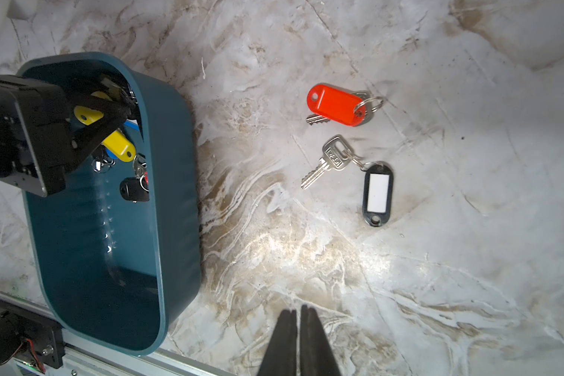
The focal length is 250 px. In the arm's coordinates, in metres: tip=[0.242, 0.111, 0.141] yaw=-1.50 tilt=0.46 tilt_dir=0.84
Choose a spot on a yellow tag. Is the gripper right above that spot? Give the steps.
Yellow tag: pixel (121, 144)
Where the gripper would land: (349, 221)
Error right in the picture ≈ -0.239 m
Error up in the picture ≈ 0.059 m
Picture right, in the arm's axes = (cos(yaw), sin(yaw)) = (cos(-1.50), sin(-1.50)) = (0.071, -0.997)
Picture up, in the arm's axes = (-sin(yaw), cos(yaw)) = (0.997, 0.071)
Move = error right * picture right + error up * picture up = -0.239 * (0.071, -0.997) + 0.059 * (0.997, 0.071) = (0.042, 0.242) m
Goal = tip + move = (0.242, 0.111) + (0.042, 0.242) = (0.284, 0.353) m
Length of the move = sqrt(0.042^2 + 0.242^2) = 0.246 m
Lined up (within 0.02 m)? 0.246 >= 0.02, so no
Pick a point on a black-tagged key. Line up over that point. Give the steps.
Black-tagged key: pixel (377, 193)
Where the gripper would land: (349, 221)
Error right in the picture ≈ 0.021 m
Error up in the picture ≈ 0.026 m
Picture right, in the arm's axes = (cos(yaw), sin(yaw)) = (cos(-1.50), sin(-1.50)) = (0.071, -0.997)
Picture up, in the arm's axes = (-sin(yaw), cos(yaw)) = (0.997, 0.071)
Move = error right * picture right + error up * picture up = 0.021 * (0.071, -0.997) + 0.026 * (0.997, 0.071) = (0.027, -0.019) m
Goal = tip + move = (0.242, 0.111) + (0.027, -0.019) = (0.269, 0.092) m
Length of the move = sqrt(0.027^2 + (-0.019)^2) = 0.033 m
Lined up already (within 0.02 m)? 0.033 >= 0.02, so no
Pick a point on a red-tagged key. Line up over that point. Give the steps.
Red-tagged key: pixel (335, 105)
Where the gripper would land: (349, 221)
Error right in the picture ≈ -0.014 m
Error up in the picture ≈ 0.090 m
Picture right, in the arm's axes = (cos(yaw), sin(yaw)) = (cos(-1.50), sin(-1.50)) = (0.071, -0.997)
Picture up, in the arm's axes = (-sin(yaw), cos(yaw)) = (0.997, 0.071)
Move = error right * picture right + error up * picture up = -0.014 * (0.071, -0.997) + 0.090 * (0.997, 0.071) = (0.089, 0.020) m
Goal = tip + move = (0.242, 0.111) + (0.089, 0.020) = (0.331, 0.131) m
Length of the move = sqrt(0.089^2 + 0.020^2) = 0.091 m
Lined up already (within 0.02 m)? 0.091 >= 0.02, so no
